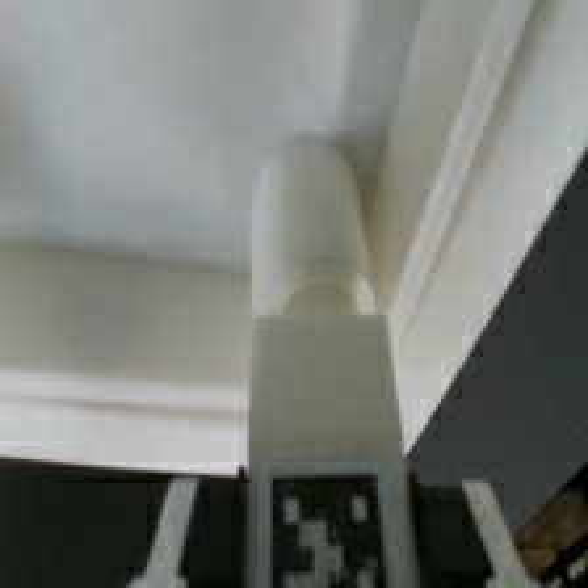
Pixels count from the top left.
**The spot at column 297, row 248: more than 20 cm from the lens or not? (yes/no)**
no

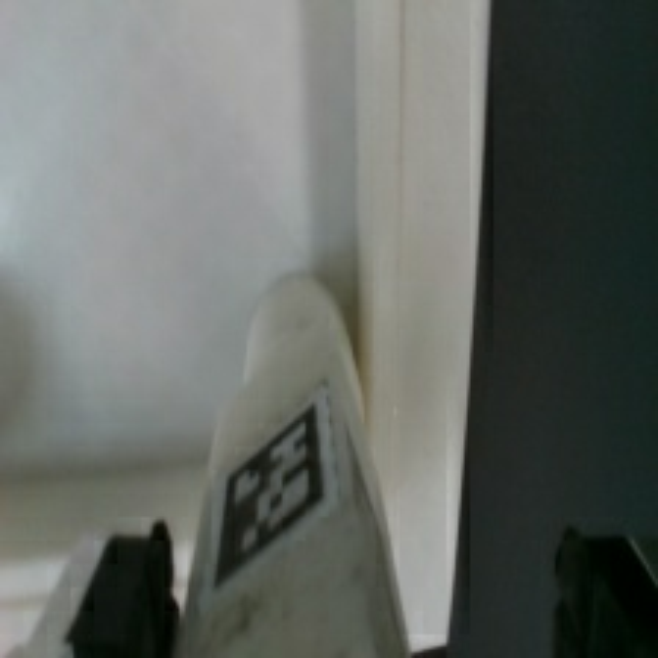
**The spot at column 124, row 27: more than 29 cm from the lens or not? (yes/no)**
no

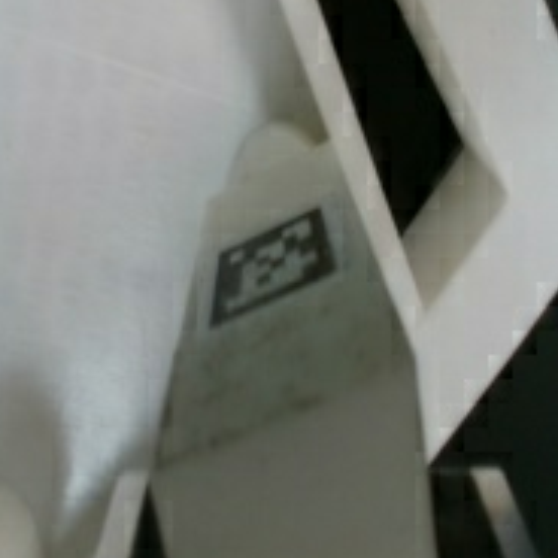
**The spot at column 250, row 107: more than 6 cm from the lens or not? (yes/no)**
yes

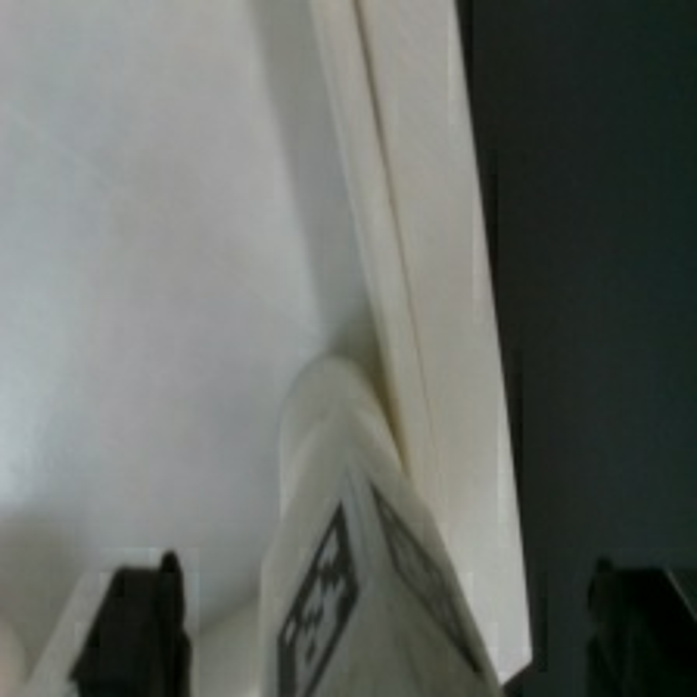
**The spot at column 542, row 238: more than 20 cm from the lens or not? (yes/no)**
no

